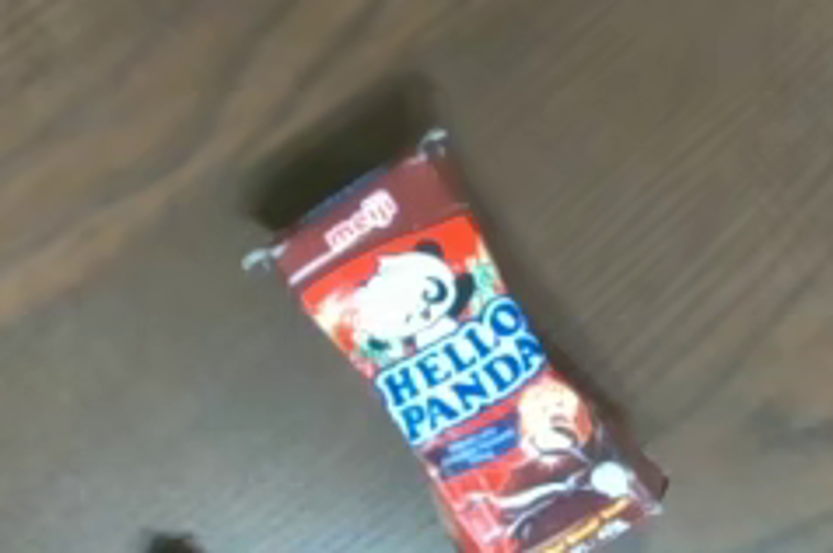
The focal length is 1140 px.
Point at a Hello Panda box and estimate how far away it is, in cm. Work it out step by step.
Position in the image: (547, 484)
Edges: (344, 194), (586, 550)
Size in pixels = √((586 - 344)² + (550 - 194)²) = 430 px
True size ≈ 13.8 cm
Depth = focal length × true size / size in pixels = 1140 × 13.8 / 430 = 36.6 cm
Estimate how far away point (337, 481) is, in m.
0.402
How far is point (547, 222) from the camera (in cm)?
41.4
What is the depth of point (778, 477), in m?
0.426
